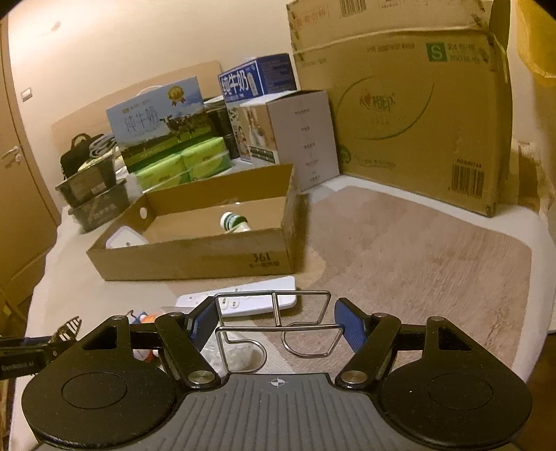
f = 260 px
**Give me the direct distance from pixel <256, 88> to pixel <454, 60>. [inches] Number only.**
16.7

**Find the depth of pixel <180, 256>. [inches] Number only.**
12.4

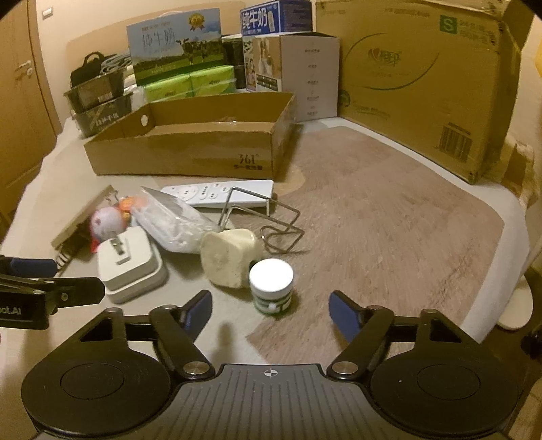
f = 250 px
**Give me the direct distance from pixel <78, 145> to pixel <370, 34>. [inches] Number only.**
30.2

**Find the depth of pixel <381, 304>. [inches] Number only.**
7.3

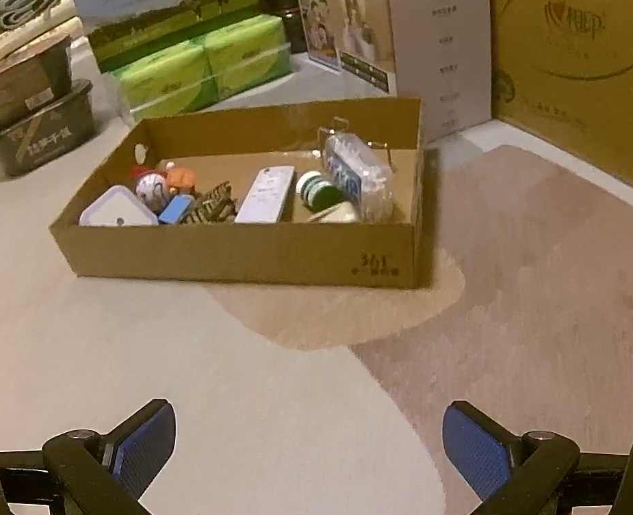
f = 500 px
**Give me the direct distance from pixel <109, 116> to pixel <173, 381>. [inches] Number only.**
23.6

**Find the depth of pixel <441, 99>. [inches] Number only.**
21.2

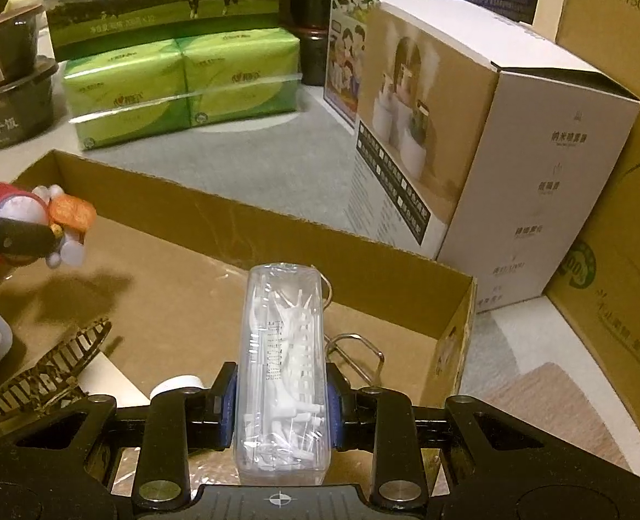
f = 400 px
**Give me the direct distance from pixel <620, 248> to pixel <446, 65>. [inches] Number only.**
7.1

**Find the depth of pixel <250, 408>. [inches] Number only.**
4.4

